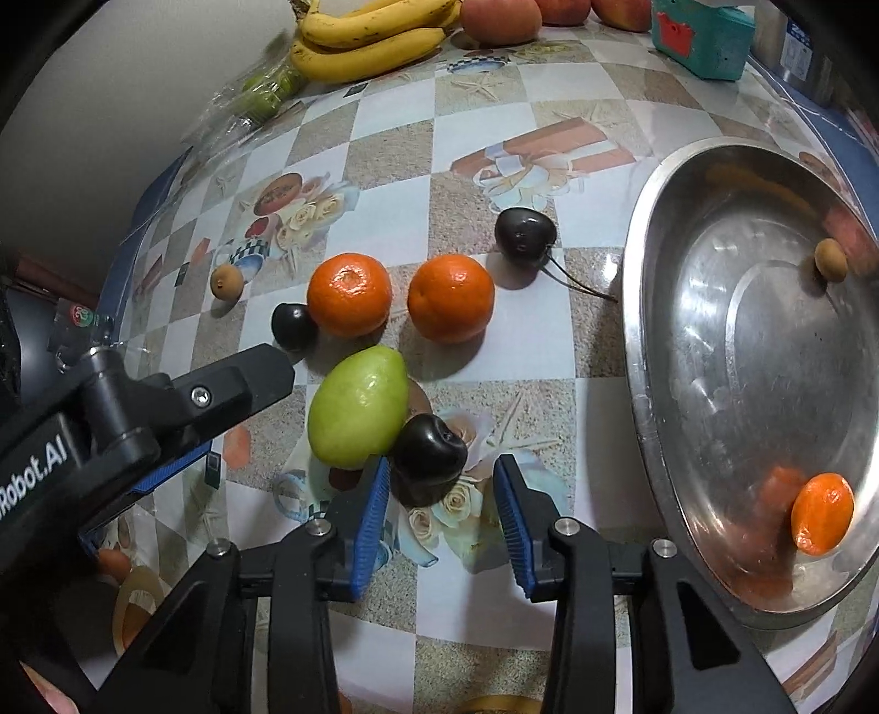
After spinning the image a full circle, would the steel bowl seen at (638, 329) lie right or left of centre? right
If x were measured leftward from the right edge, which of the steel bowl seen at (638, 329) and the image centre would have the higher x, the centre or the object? the centre
